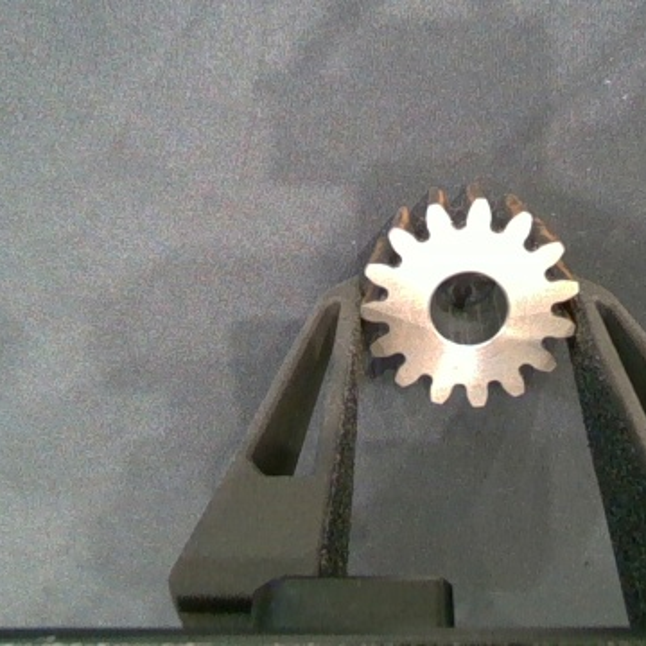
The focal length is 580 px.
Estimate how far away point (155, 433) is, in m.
0.15
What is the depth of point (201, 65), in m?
0.12
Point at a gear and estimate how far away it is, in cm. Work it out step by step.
Position in the image: (465, 313)
Edges: (461, 383), (479, 197)
Size in the image = √((479 - 461)² + (383 - 197)²) = 187 px
Real size ≈ 3.6 cm
Distance from the camera = focal length · real size / size in the image = 580 · 3.6 / 187 = 11.2 cm
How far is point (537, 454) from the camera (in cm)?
14.7
